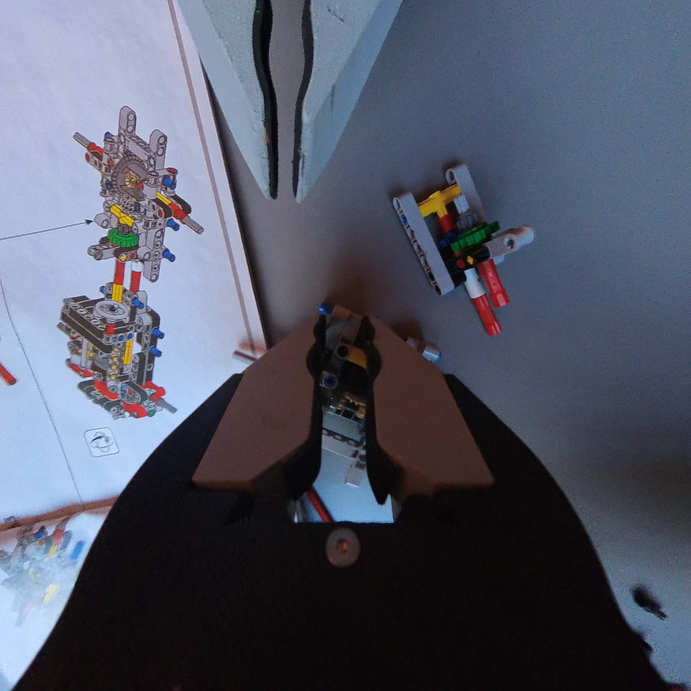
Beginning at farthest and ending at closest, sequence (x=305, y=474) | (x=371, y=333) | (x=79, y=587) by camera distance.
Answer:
(x=371, y=333) → (x=305, y=474) → (x=79, y=587)

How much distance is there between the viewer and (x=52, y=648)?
4.3 centimetres

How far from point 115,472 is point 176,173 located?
0.549 feet

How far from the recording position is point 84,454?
16.4 centimetres

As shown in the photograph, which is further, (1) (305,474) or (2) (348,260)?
(2) (348,260)

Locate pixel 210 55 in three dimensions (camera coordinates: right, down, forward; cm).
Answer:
(-3.4, -7.3, 7.3)

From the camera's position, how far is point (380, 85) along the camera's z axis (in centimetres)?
14.7

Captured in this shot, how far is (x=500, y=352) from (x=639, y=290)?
8.6 centimetres

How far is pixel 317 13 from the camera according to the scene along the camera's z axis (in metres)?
0.07

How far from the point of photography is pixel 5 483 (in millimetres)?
164

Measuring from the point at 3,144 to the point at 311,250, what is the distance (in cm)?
15.7

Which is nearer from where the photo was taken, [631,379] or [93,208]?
[93,208]

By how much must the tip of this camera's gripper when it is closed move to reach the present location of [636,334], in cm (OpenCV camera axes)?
(16.9, 0.8, 1.6)

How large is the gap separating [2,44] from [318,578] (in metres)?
0.25

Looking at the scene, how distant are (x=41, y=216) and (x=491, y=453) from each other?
8.81 inches

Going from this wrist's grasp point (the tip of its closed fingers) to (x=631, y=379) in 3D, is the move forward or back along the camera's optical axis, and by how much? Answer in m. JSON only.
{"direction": "forward", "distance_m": 0.020}

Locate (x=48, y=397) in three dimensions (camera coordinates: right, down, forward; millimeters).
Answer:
(-162, 28, 159)

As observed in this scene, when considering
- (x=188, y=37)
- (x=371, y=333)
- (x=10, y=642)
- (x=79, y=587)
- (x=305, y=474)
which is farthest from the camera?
(x=10, y=642)

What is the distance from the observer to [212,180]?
5.82 inches

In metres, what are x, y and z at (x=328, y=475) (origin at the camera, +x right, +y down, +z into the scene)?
(-0.010, 0.079, 0.175)

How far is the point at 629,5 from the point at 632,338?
171 millimetres

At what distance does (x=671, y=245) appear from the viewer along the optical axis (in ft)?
0.53

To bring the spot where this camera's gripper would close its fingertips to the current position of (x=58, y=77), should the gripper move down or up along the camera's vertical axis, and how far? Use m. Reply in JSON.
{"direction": "up", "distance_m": 0.114}

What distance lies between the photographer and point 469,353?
0.550 ft

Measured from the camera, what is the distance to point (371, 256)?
0.521ft

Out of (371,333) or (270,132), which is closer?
(270,132)

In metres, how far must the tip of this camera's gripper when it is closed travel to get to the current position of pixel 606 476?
0.19
